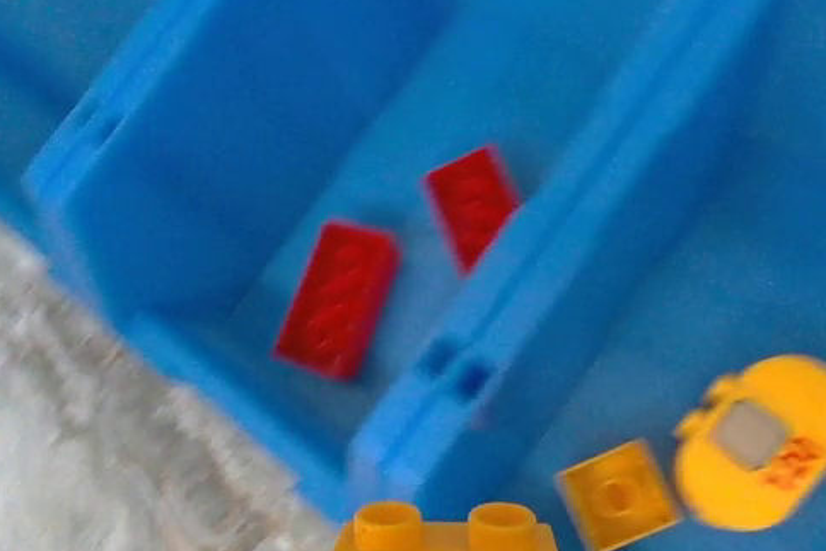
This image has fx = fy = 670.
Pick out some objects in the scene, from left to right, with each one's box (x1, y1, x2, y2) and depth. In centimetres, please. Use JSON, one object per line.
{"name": "red toy brick", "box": [275, 222, 399, 379], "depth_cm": 28.2}
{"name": "red toy brick", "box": [425, 147, 519, 273], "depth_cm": 27.9}

